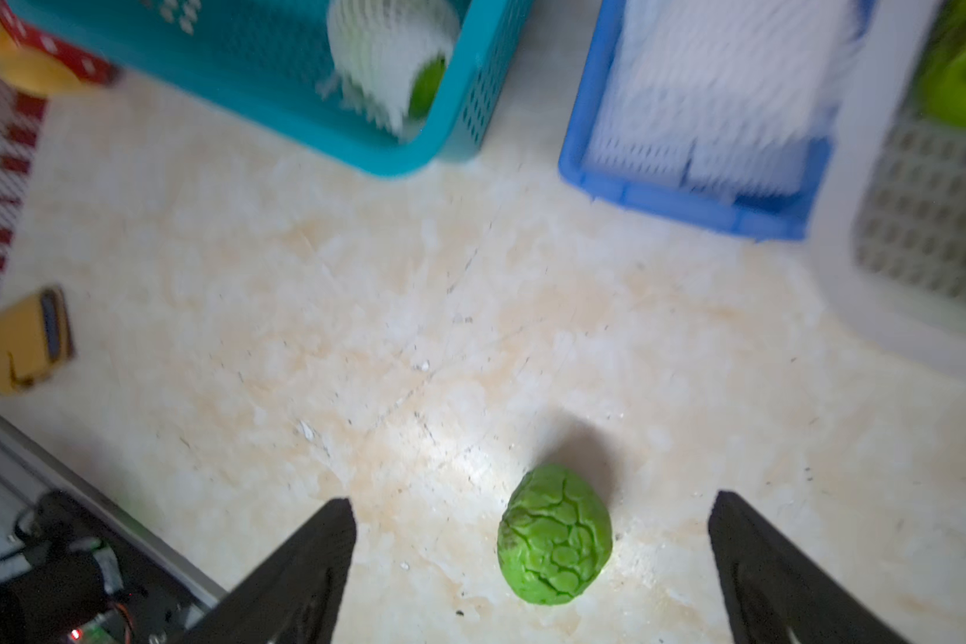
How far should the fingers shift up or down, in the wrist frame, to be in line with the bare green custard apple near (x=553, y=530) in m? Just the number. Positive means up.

-0.109

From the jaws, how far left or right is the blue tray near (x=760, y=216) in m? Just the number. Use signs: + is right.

0.112

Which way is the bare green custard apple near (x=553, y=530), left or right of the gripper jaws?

right

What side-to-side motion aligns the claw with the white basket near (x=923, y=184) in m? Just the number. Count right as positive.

0.217

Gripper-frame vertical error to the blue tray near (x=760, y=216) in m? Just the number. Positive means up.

0.038

